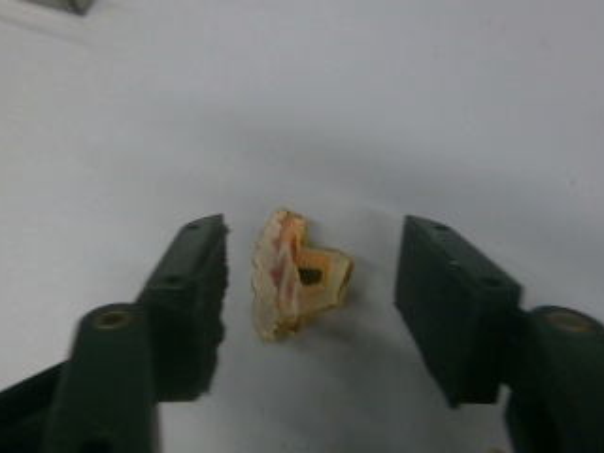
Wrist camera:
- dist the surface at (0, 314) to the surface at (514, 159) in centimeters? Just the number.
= 17.5
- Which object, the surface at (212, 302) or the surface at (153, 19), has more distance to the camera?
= surface at (153, 19)
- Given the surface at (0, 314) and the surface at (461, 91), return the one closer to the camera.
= surface at (0, 314)
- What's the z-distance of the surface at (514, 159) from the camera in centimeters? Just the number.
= 14.1
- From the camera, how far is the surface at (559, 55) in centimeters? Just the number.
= 15.4
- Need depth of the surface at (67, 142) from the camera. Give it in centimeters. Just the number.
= 14.6
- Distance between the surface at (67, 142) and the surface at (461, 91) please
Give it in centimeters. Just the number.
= 14.5
